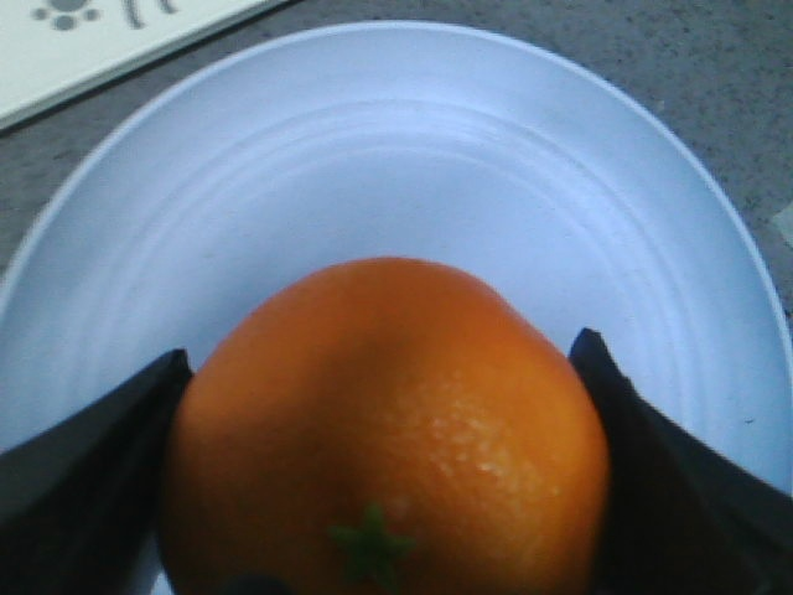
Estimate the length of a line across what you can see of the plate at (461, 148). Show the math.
Real size: about 20.9 cm
Edges: (36, 225), (764, 265)
Size in pixels = sqrt((764 - 36)^2 + (265 - 225)^2) = 729 px
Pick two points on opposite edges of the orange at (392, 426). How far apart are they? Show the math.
Real size: about 6.4 cm
Edges: (174, 426), (600, 426)
Size in pixels = 600 - 174 = 426 px
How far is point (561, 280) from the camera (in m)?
0.20
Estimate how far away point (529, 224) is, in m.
0.21
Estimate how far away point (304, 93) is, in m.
0.20
